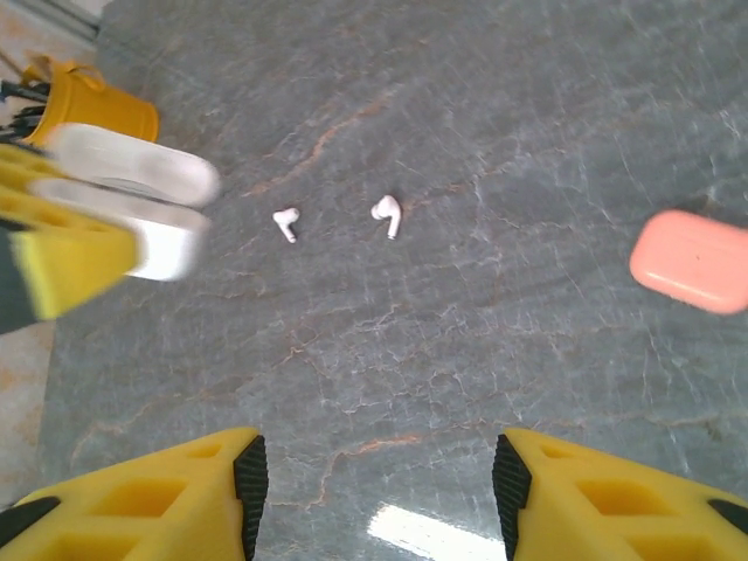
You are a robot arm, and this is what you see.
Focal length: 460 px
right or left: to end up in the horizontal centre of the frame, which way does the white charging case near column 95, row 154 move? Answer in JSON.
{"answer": "right"}

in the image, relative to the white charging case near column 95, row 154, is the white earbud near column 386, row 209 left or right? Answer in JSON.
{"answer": "right"}

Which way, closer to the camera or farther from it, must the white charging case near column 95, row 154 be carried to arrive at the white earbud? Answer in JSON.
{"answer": "farther"}

